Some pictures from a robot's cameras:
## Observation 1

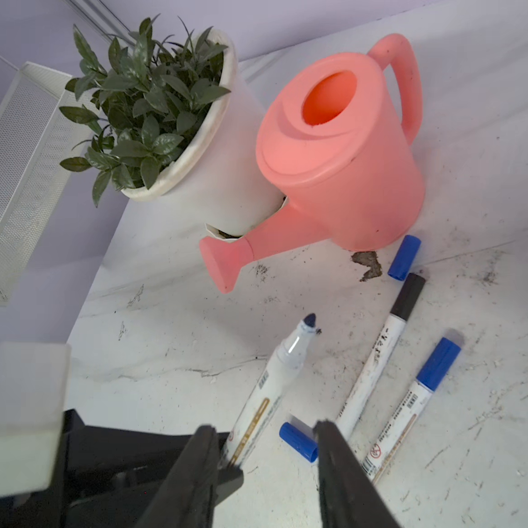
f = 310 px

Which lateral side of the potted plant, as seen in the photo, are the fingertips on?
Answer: right
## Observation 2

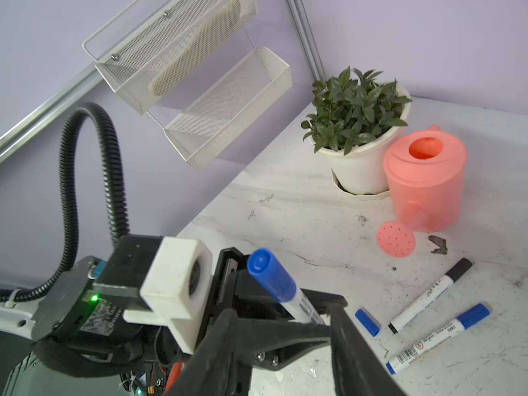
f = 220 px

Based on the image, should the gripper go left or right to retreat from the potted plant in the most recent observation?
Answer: left
